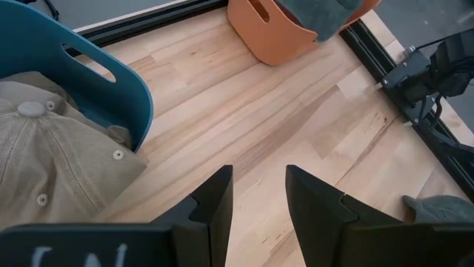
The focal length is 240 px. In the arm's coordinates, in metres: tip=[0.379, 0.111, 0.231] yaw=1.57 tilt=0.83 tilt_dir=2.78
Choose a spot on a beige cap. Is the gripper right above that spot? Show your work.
Beige cap: at (44, 155)
Going straight down, the gripper lands at: (180, 218)
Offset right in the picture ≈ -0.127 m
Offset up in the picture ≈ 0.033 m
Picture right, in the arm's axes = (cos(yaw), sin(yaw)) = (cos(1.57), sin(1.57)) = (0.001, 1.000)
Picture up, in the arm's axes = (-sin(yaw), cos(yaw)) = (-1.000, 0.001)
Move = offset right × picture right + offset up × picture up = -0.127 × (0.001, 1.000) + 0.033 × (-1.000, 0.001) = (-0.033, -0.127) m
New position = tip + move = (0.379, 0.111) + (-0.033, -0.127) = (0.346, -0.016) m
Length of the move = √((-0.033)² + (-0.127)²) = 0.131 m
Lined up (within 0.02 m)? 0.131 ≥ 0.02, so no
